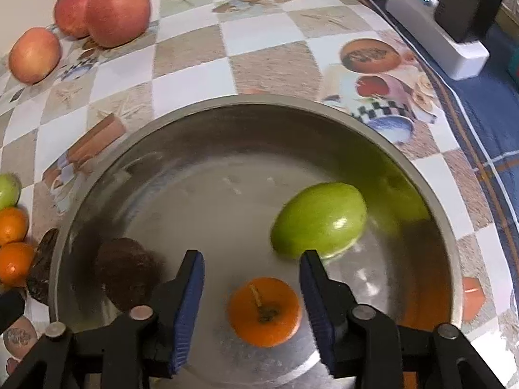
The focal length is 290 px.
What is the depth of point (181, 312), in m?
0.08
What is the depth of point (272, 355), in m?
0.14
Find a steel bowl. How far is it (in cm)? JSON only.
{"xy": [206, 177], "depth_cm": 19.2}
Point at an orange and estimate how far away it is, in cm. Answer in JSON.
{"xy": [264, 313], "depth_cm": 12.7}
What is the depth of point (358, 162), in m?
0.16
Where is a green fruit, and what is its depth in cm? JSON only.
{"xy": [325, 218], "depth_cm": 13.9}
